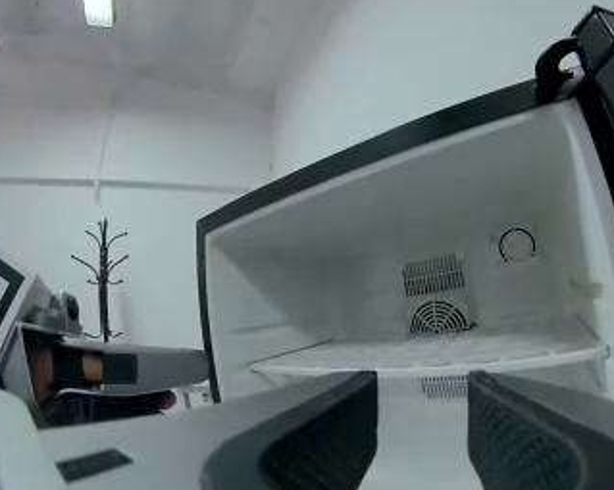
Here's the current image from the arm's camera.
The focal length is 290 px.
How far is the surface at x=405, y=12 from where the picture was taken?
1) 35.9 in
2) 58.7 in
1
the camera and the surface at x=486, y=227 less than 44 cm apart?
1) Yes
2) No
1
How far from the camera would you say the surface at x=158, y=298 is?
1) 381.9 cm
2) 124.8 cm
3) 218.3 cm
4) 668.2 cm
3
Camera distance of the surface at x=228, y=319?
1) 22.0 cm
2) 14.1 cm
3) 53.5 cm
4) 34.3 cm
4
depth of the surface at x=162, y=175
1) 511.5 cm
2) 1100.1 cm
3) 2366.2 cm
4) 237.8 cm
4
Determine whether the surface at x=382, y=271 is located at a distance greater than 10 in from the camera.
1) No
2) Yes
2
